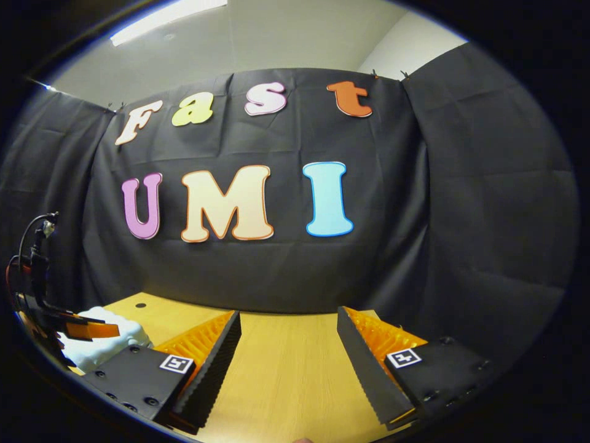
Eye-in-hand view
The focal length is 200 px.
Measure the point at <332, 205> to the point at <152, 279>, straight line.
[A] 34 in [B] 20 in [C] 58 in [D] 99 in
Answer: A
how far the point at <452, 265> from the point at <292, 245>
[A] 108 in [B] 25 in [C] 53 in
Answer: B
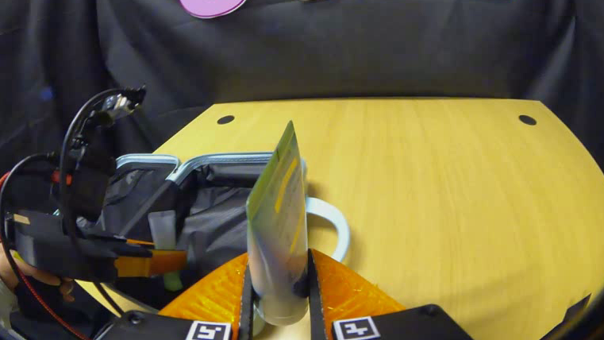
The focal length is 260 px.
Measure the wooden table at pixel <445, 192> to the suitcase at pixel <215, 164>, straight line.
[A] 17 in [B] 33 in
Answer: A
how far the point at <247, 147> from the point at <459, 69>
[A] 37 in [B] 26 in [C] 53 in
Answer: B
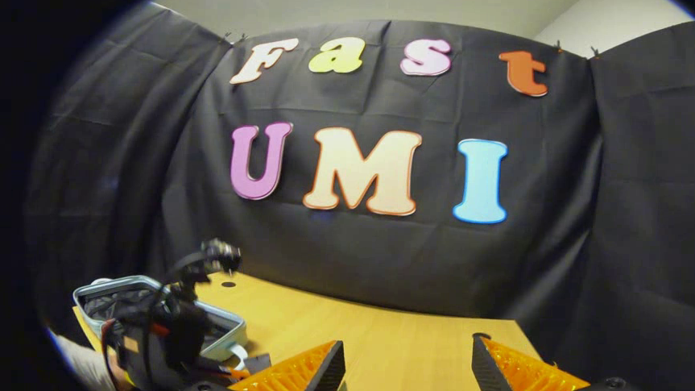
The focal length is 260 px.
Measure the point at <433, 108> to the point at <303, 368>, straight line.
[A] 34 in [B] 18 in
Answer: A
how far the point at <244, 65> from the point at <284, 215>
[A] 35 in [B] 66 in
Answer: A
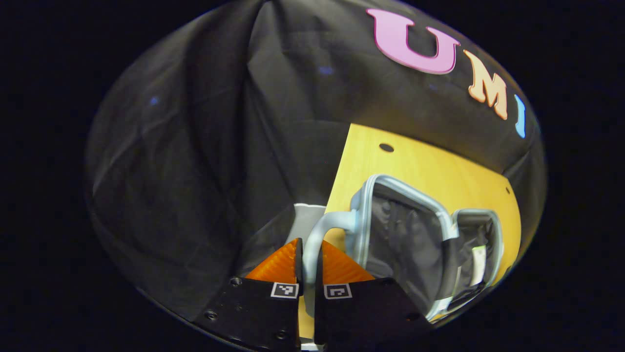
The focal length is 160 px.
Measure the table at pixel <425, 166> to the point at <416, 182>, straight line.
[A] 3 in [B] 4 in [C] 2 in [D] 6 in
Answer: B
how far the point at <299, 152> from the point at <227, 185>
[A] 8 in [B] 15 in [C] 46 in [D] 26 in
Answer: B
